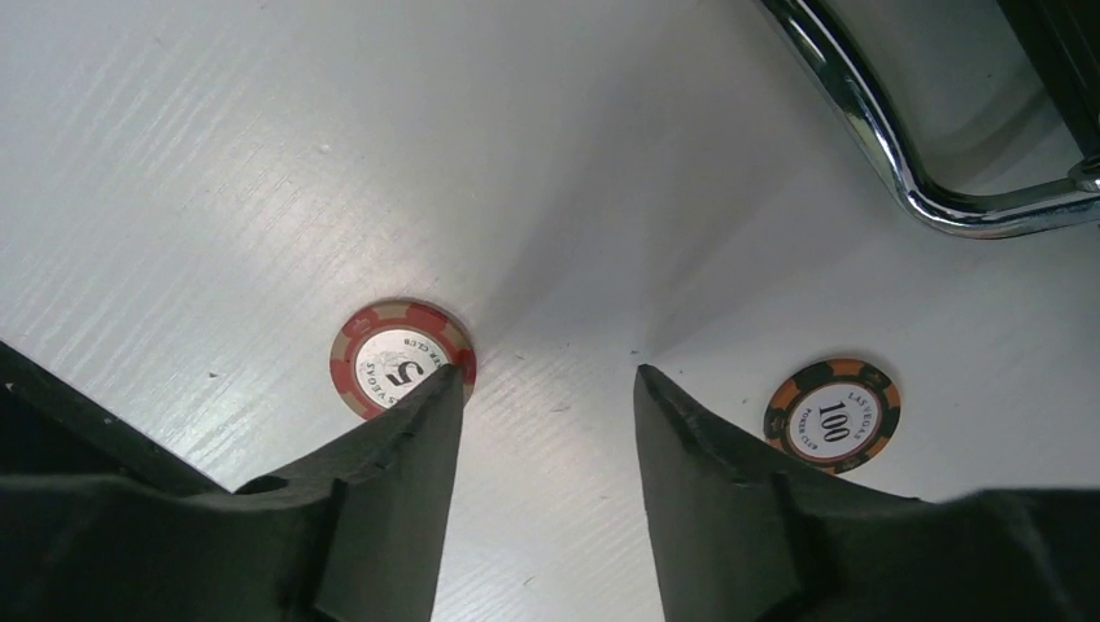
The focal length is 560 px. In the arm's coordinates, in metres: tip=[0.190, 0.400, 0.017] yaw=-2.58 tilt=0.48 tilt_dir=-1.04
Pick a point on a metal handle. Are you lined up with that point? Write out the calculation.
Metal handle: at (1048, 206)
Where the gripper would land: (548, 358)
Offset right in the image ≈ 0.109 m
Offset up in the image ≈ 0.049 m
Image right, in the arm's axes = (cos(yaw), sin(yaw)) = (cos(-2.58), sin(-2.58)) = (-0.846, -0.533)
Image up, in the arm's axes = (-sin(yaw), cos(yaw)) = (0.533, -0.846)
Move = offset right × image right + offset up × image up = 0.109 × (-0.846, -0.533) + 0.049 × (0.533, -0.846) = (-0.066, -0.100) m
Goal = tip + move = (0.190, 0.400) + (-0.066, -0.100) = (0.124, 0.300) m
Length of the move = √((-0.066)² + (-0.100)²) = 0.120 m
Lined up (within 0.02 m)? 0.120 ≥ 0.02, so no
